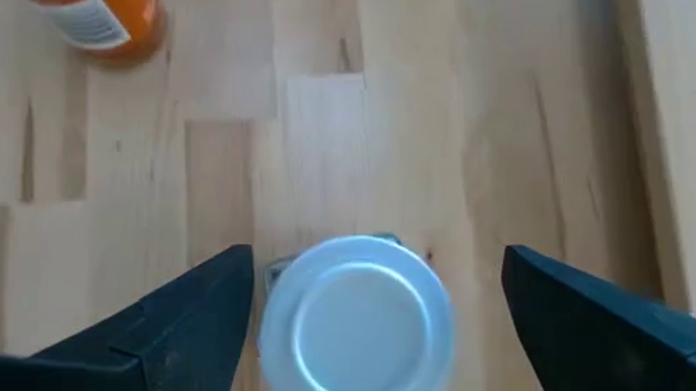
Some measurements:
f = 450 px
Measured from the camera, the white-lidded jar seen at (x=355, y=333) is 9.7 cm away.
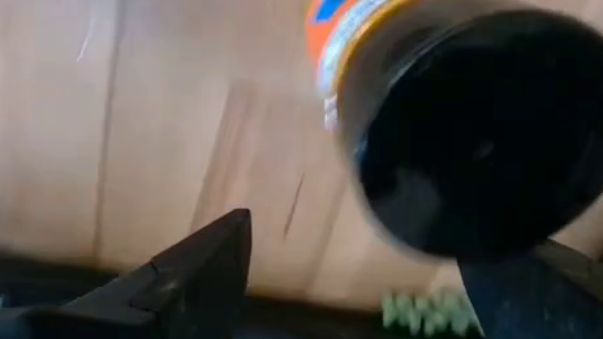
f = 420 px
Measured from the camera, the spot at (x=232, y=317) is 9.1 cm away.
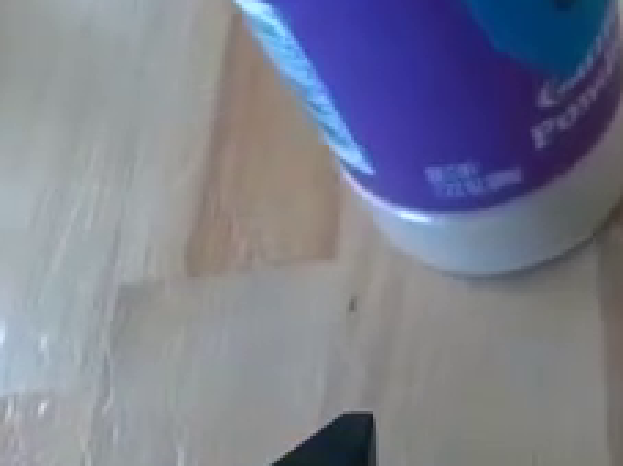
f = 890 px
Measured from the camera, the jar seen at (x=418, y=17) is 9.8 cm away.
